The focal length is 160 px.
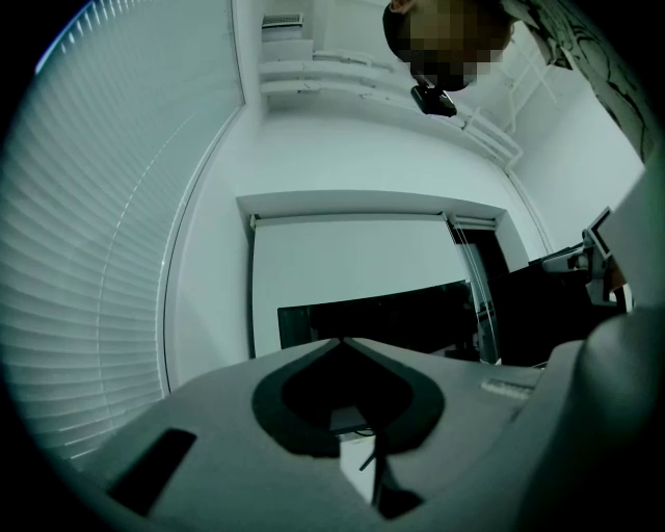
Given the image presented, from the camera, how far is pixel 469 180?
3.306 ft

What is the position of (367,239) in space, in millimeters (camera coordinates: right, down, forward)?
(173, -133, 827)

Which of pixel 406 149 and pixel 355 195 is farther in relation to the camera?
pixel 406 149

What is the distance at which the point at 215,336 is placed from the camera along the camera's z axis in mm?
429

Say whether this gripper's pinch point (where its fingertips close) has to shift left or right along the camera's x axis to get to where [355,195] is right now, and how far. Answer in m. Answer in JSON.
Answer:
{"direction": "right", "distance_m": 0.101}

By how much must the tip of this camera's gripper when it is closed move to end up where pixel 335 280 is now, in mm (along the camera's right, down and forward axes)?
(-8, 21, 621)

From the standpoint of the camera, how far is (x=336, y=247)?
78.7cm

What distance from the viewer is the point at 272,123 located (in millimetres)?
953

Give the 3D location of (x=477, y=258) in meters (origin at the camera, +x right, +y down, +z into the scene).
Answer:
(1.530, -0.065, 1.347)

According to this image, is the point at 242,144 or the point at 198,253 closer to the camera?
the point at 198,253

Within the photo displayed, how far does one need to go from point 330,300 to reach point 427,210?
880 mm

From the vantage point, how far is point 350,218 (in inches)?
33.89

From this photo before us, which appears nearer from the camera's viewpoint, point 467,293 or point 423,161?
point 467,293

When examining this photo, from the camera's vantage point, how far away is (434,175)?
91.9 centimetres

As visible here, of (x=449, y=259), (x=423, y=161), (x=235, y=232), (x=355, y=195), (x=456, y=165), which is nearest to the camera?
(x=235, y=232)

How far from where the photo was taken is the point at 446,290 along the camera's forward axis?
0.418m

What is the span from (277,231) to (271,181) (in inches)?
10.20

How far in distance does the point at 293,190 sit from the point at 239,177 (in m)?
0.313

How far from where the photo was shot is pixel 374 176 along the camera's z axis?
807 millimetres

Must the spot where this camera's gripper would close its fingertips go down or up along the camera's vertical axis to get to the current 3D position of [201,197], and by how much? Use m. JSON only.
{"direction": "up", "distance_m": 0.271}

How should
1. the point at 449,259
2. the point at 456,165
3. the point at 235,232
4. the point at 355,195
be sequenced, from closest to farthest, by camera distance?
the point at 235,232 → the point at 355,195 → the point at 449,259 → the point at 456,165

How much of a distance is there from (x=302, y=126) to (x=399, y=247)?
114.5cm

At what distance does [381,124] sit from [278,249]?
4.832 feet

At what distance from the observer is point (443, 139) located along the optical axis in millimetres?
1270

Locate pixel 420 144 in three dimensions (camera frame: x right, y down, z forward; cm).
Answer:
(74.7, -105.0, 108.1)

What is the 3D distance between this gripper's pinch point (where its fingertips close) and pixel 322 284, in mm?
612

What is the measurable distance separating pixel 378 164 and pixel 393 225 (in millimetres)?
398
